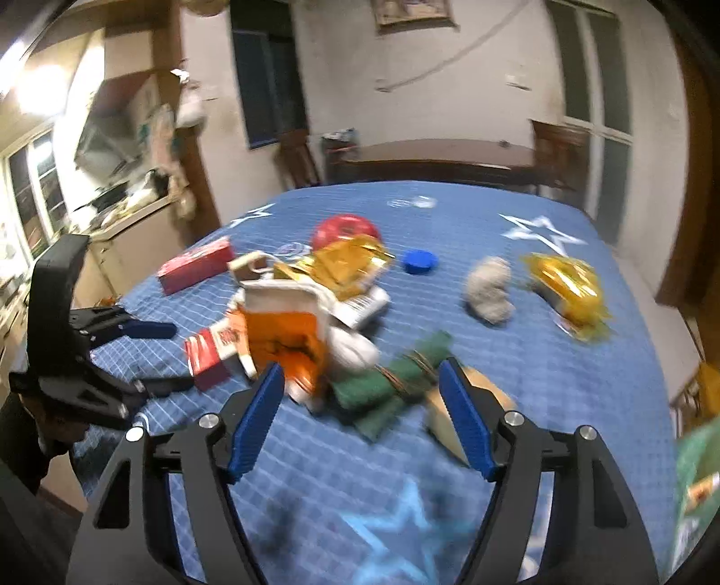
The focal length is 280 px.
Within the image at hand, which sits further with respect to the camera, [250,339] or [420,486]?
[250,339]

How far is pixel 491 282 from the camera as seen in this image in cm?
22.4

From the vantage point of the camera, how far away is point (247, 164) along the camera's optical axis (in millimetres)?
1414

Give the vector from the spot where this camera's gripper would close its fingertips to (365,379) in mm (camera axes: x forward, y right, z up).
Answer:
(40, 0, -15)

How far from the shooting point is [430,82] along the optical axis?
150.7cm

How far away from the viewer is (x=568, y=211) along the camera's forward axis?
423 mm

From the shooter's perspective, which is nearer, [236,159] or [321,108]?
[236,159]

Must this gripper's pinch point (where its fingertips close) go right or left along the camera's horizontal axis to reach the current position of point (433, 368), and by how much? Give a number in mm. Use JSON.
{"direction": "right", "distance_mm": 46}

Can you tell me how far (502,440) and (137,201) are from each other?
1.786 metres

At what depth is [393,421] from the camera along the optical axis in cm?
17.0

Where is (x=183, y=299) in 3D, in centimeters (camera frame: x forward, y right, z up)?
(33.5, -25.8, -0.3)

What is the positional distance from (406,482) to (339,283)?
0.492 feet

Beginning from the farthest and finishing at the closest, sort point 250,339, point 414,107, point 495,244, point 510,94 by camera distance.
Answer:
point 414,107 > point 510,94 > point 495,244 > point 250,339

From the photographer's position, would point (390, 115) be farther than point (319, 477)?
Yes

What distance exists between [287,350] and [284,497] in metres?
0.099

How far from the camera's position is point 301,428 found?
0.566 ft

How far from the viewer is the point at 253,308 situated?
0.533 ft

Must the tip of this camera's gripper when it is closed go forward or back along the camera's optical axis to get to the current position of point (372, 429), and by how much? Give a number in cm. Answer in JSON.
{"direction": "forward", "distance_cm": 2.8}

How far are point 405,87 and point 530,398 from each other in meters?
2.196

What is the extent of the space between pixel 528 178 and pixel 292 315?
1005mm

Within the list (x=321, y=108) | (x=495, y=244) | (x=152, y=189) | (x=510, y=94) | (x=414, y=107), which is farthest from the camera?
(x=321, y=108)

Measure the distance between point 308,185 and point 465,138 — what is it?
117.9cm

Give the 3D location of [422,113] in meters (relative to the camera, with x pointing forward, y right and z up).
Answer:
(1.690, 0.435, 1.366)

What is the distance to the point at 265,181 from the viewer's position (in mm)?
1585

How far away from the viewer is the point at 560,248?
320 millimetres

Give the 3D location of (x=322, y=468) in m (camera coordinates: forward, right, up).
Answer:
(0.148, -0.026, -0.107)

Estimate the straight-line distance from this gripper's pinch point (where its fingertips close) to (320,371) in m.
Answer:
0.057
